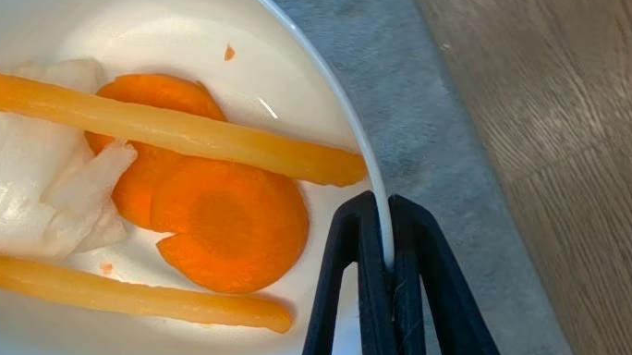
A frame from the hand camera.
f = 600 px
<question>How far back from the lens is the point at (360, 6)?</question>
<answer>The depth is 751 millimetres.</answer>
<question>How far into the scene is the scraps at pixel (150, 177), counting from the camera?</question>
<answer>Its depth is about 155 millimetres.</answer>
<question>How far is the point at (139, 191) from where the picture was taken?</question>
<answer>Somewhere near 157 millimetres.</answer>
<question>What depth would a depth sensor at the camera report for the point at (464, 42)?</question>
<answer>Its depth is about 735 millimetres.</answer>
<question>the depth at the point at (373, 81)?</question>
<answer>It's 755 millimetres away.</answer>
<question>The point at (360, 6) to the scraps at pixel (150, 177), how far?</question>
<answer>Around 639 millimetres, point to point.</answer>
